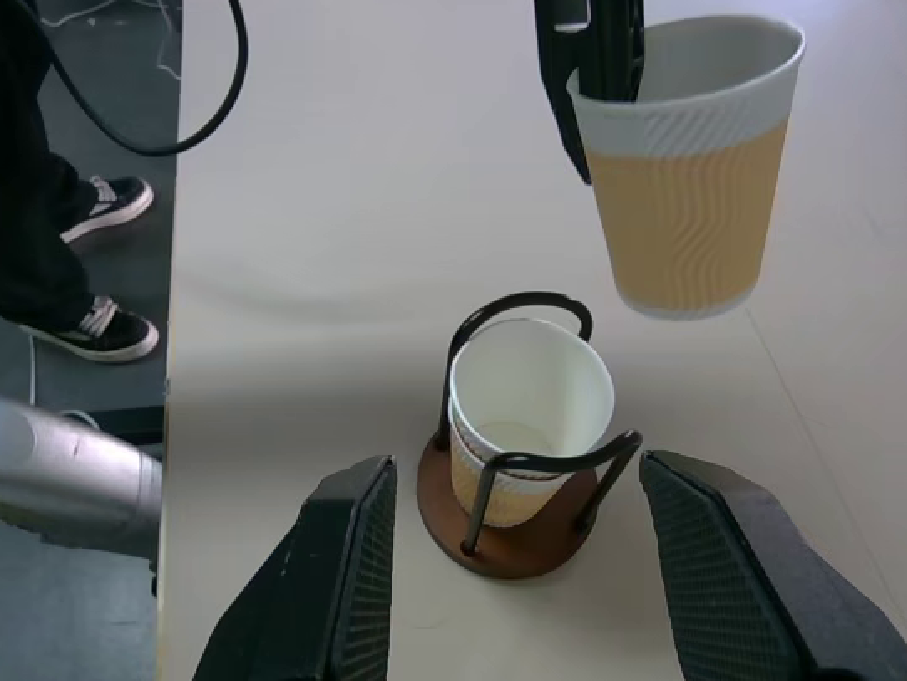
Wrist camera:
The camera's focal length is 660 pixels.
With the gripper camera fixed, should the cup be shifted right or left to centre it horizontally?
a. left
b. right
a
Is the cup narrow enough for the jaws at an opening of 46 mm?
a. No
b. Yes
a
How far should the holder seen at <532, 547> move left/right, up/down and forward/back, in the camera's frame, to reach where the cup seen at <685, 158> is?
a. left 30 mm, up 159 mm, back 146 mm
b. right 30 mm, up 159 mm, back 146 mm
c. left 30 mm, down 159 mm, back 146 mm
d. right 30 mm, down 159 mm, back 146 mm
b
